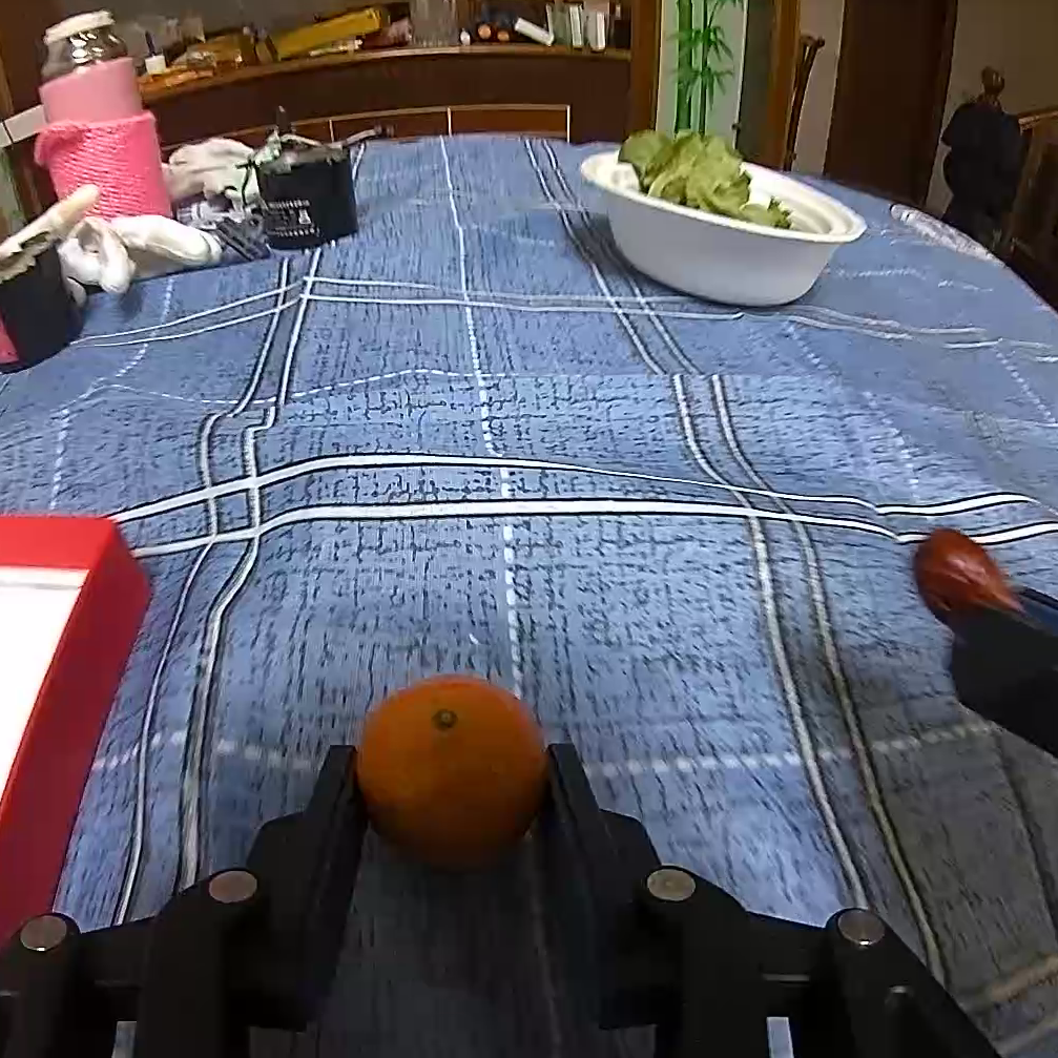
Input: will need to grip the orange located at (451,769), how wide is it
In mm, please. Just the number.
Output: 33
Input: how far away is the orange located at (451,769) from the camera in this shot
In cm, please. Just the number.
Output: 10.2
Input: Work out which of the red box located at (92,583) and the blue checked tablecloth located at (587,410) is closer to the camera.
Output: red box
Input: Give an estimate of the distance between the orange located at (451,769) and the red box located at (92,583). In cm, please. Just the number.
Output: 9.8
